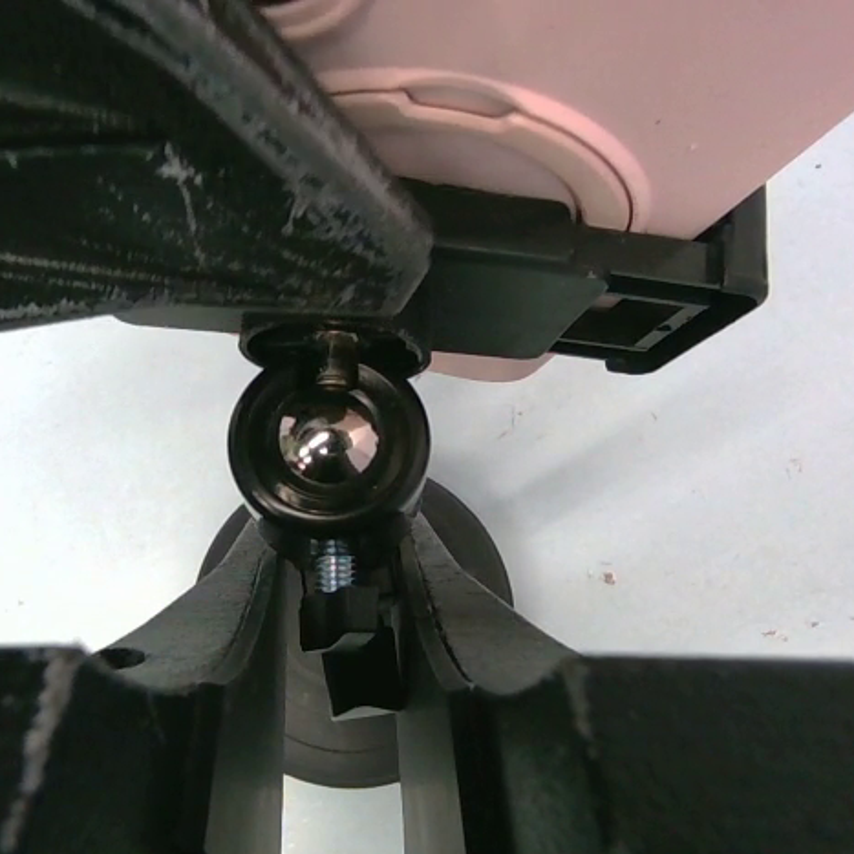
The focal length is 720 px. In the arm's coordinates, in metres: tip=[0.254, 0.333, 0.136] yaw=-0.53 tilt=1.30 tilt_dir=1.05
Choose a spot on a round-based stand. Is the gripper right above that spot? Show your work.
Round-based stand: at (350, 754)
Where the gripper would land: (342, 525)
Gap right in the picture ≈ -0.006 m
Gap up in the picture ≈ -0.044 m
Picture right, in the arm's axes = (cos(yaw), sin(yaw)) = (cos(-0.53), sin(-0.53)) = (0.863, -0.506)
Picture up, in the arm's axes = (-sin(yaw), cos(yaw)) = (0.506, 0.863)
Move = gap right × picture right + gap up × picture up = -0.006 × (0.863, -0.506) + (-0.044) × (0.506, 0.863) = (-0.027, -0.035) m
Goal = tip + move = (0.254, 0.333) + (-0.027, -0.035) = (0.227, 0.298) m
Length of the move = √((-0.027)² + (-0.035)²) = 0.044 m
Lined up (within 0.02 m)? 0.044 ≥ 0.02, so no
